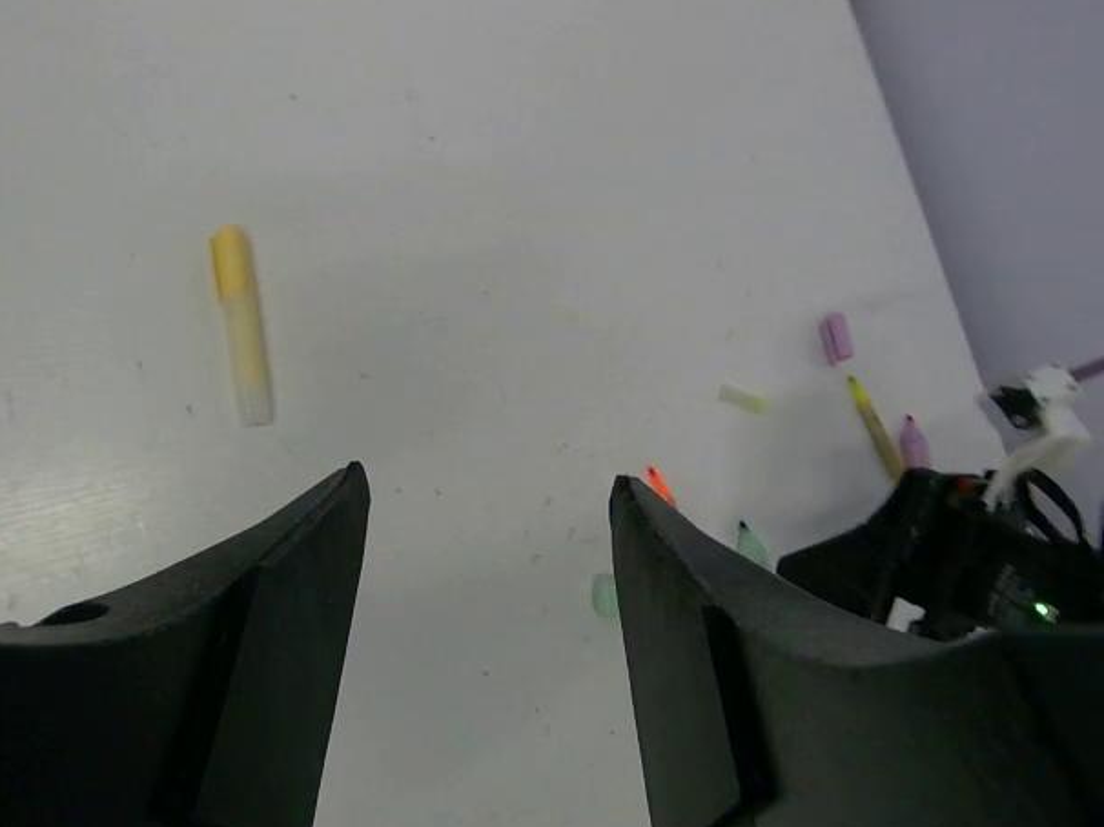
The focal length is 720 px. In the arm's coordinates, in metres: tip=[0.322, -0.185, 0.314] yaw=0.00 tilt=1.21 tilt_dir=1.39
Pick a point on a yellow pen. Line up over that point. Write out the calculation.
Yellow pen: at (232, 252)
Spot straight below the gripper: (291, 564)
Offset right in the picture: about -0.054 m
Offset up in the picture: about 0.175 m
Picture right, in the arm's axes = (cos(yaw), sin(yaw)) = (cos(0.00), sin(0.00)) = (1.000, 0.000)
Picture up, in the arm's axes = (-sin(yaw), cos(yaw)) = (0.000, 1.000)
Move = offset right * picture right + offset up * picture up = -0.054 * (1.000, 0.000) + 0.175 * (0.000, 1.000) = (-0.054, 0.175) m
New position = tip + move = (0.322, -0.185) + (-0.054, 0.175) = (0.268, -0.010) m
Distance to move = sqrt((-0.054)^2 + 0.175^2) = 0.183 m
Lined up to begin with (within 0.02 m)? 0.183 >= 0.02, so no
